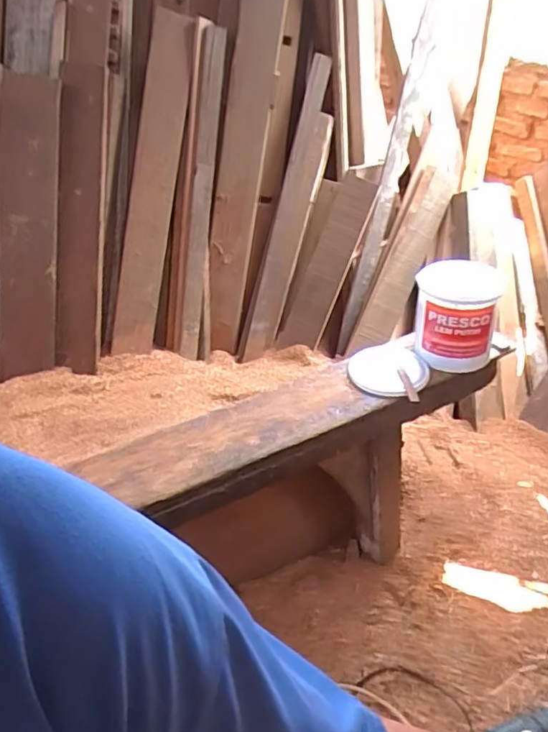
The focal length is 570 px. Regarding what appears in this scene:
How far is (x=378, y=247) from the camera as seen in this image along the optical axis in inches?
68.39

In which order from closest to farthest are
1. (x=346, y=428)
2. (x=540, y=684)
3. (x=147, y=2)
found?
(x=346, y=428), (x=540, y=684), (x=147, y=2)

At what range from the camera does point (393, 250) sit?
1.734 meters

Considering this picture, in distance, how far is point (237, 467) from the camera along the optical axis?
3.447 ft

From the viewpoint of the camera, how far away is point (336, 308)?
172.2cm

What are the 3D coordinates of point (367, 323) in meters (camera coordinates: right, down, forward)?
(0.288, -0.131, 1.746)

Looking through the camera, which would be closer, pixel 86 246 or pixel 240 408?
pixel 240 408

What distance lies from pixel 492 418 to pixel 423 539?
1.669 ft

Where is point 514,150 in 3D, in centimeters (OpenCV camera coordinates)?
(80.6, -72.0, 187.8)

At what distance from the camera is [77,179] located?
1359 mm

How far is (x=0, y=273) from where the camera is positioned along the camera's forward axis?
1.351 m

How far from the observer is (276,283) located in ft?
5.427

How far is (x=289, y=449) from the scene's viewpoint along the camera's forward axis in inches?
42.97

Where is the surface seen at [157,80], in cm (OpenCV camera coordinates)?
(-29.5, -72.3, 143.6)

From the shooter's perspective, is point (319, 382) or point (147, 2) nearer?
point (319, 382)

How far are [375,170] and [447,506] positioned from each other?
94.2cm

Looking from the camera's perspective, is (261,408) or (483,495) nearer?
(261,408)

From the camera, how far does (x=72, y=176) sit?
1355 millimetres

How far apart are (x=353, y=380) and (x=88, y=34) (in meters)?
0.995

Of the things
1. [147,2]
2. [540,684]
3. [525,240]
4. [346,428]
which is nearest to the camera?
[346,428]

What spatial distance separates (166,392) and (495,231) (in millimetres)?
1110

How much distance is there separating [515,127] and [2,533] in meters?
2.044

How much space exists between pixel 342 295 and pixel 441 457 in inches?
21.84
